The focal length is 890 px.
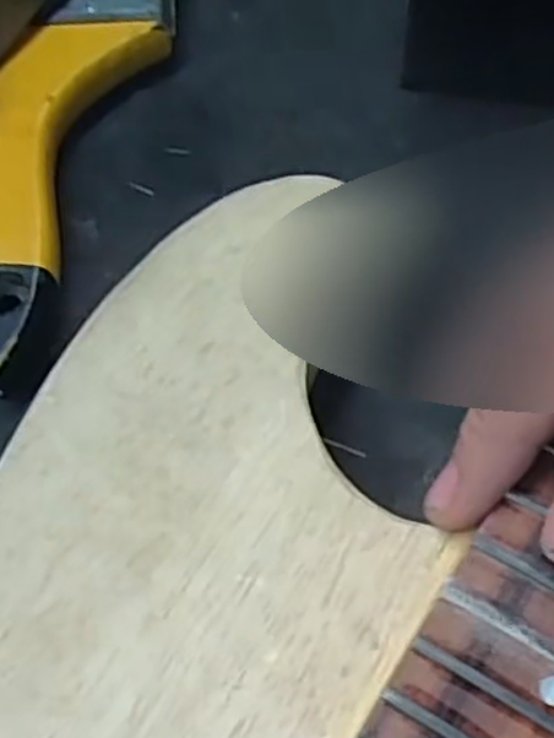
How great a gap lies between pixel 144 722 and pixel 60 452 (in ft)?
0.21

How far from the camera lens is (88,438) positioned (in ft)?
0.69

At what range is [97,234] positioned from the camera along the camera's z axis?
0.944ft

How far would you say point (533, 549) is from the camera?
0.19m

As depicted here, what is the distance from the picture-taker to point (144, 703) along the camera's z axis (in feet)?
0.59

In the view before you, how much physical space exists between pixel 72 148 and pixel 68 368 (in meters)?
0.11

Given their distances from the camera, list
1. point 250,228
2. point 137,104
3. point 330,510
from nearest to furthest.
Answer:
point 330,510 → point 250,228 → point 137,104

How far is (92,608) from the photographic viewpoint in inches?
7.50

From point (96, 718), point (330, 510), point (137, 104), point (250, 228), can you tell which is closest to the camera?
point (96, 718)

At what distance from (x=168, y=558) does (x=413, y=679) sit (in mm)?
59

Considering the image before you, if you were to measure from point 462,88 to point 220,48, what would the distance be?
9.0 centimetres

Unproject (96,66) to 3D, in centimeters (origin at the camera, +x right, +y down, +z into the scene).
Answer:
(-6.1, -10.2, 30.6)

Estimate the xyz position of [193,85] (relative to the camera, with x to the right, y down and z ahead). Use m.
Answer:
(-0.030, -0.101, 0.322)

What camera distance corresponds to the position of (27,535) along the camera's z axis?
19.9cm

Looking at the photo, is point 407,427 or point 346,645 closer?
point 346,645

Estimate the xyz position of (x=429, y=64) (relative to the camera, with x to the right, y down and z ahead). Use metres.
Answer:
(0.053, -0.106, 0.315)

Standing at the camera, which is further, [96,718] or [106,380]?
[106,380]

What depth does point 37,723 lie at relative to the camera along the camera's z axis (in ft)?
0.59

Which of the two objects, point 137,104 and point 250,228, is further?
point 137,104

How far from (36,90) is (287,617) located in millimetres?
197

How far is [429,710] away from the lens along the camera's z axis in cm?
17.3

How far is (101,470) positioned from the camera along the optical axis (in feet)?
0.68

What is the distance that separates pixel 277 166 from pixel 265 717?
7.44 inches
